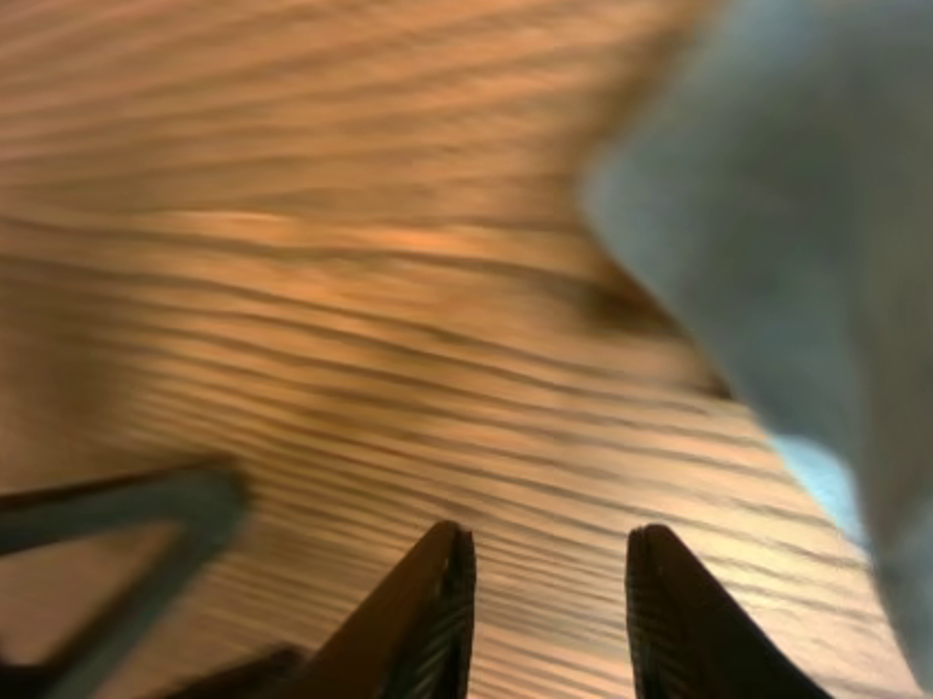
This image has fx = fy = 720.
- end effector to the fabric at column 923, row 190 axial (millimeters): 24
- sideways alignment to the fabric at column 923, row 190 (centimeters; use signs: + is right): 5.2
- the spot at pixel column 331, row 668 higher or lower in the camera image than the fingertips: lower
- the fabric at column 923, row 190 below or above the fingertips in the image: above
